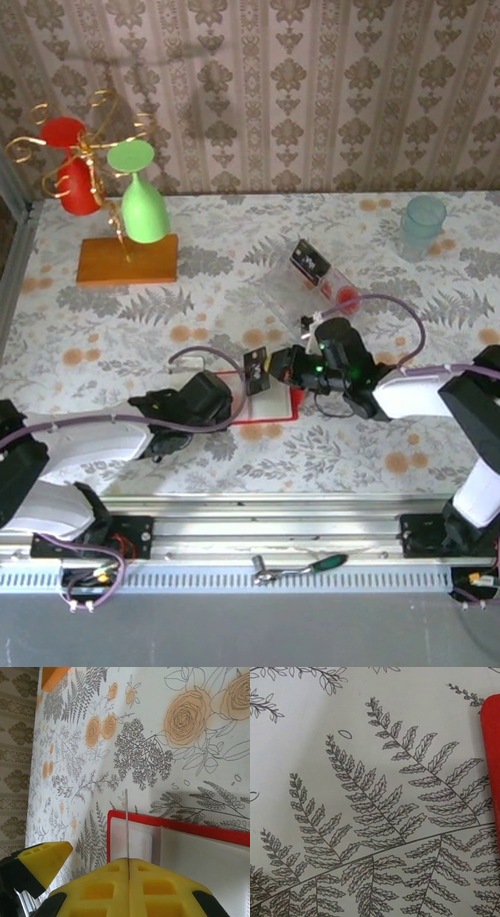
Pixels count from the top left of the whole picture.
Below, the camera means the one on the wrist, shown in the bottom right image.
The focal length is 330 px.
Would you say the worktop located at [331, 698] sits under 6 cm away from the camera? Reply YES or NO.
NO
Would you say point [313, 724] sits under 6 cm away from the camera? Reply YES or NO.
NO
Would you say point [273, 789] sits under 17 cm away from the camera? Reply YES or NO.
YES
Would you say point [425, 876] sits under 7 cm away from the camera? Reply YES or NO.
NO
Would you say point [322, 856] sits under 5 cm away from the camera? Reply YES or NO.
NO
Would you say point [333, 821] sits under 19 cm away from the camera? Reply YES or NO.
YES
